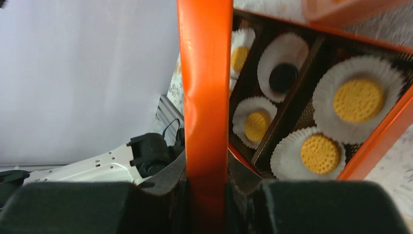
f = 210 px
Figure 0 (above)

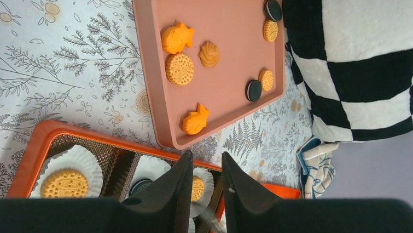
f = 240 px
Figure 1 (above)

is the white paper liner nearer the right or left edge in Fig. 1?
left
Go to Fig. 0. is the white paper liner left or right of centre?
right
